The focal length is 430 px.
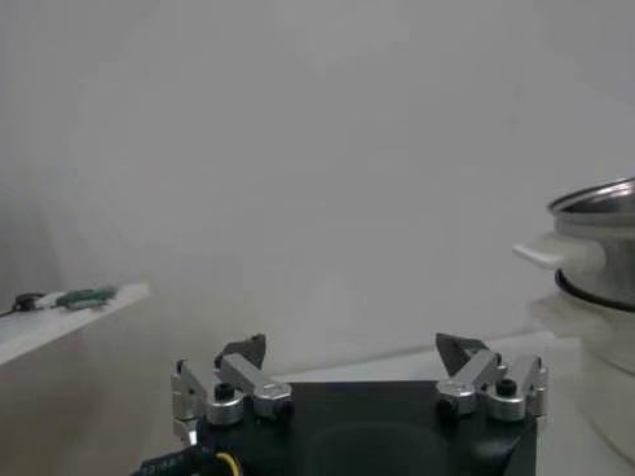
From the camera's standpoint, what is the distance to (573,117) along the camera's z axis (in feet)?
1.99

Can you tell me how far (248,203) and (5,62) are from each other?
48.0 cm

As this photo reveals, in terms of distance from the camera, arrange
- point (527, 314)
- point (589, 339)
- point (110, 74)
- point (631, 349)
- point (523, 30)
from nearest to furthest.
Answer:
point (631, 349) < point (589, 339) < point (523, 30) < point (527, 314) < point (110, 74)

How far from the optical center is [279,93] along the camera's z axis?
66.6 centimetres

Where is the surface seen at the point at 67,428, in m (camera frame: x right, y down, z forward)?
(-0.469, 0.358, 0.800)

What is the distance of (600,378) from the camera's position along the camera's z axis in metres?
0.35

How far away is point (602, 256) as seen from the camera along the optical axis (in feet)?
1.01

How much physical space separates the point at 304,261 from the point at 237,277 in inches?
4.64

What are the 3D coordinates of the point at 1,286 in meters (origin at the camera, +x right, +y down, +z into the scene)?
(-0.574, 0.088, 0.781)

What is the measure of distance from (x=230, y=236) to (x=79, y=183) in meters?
0.28

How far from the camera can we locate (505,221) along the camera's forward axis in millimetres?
641

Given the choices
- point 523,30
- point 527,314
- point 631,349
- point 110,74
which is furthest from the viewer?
point 110,74

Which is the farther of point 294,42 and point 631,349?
point 294,42

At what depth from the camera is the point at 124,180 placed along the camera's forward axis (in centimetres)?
72.2

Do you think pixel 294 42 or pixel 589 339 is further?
pixel 294 42

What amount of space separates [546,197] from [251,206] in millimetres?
457

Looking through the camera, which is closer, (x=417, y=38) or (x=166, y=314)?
(x=417, y=38)

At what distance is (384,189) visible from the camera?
2.167 ft

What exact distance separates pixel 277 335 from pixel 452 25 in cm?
55.4

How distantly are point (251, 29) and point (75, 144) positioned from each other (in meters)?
0.35

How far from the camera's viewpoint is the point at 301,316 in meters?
0.71

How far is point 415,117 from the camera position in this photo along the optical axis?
640 millimetres

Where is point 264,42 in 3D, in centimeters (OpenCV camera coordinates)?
(-8.2, -30.3, 66.0)
